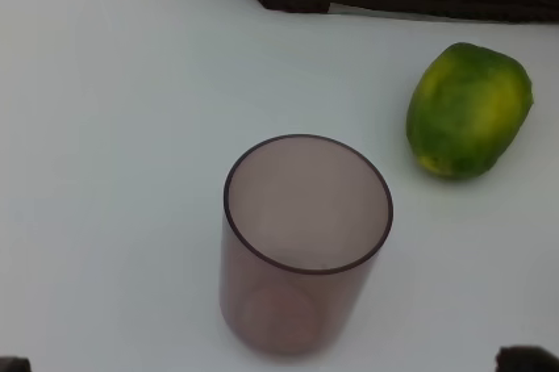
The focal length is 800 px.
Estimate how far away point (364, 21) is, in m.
0.54
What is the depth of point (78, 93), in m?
0.48
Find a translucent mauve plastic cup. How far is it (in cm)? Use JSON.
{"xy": [304, 243], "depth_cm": 38.6}
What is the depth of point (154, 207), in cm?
44.0
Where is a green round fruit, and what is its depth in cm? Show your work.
Pixel: (468, 111)
Edges: (430, 172), (499, 53)
Apparent size = sqrt((499 - 430)**2 + (172 - 53)**2) = 138 px
Physical size ~ 7.6 cm
Distance from the camera = focal length * physical size / apparent size = 800 * 7.6 / 138 = 44.1 cm
